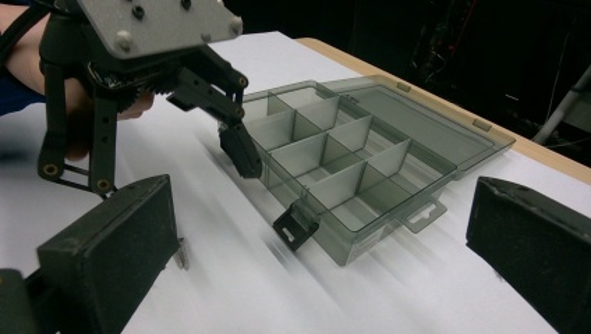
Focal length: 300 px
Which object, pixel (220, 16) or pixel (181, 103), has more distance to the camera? pixel (181, 103)
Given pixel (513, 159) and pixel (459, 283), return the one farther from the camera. pixel (513, 159)
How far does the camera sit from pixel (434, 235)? 24.7 centimeters
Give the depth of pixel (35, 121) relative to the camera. 31.8 centimeters
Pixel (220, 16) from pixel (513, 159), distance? 35.3 centimeters
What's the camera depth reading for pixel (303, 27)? 147.3 centimeters
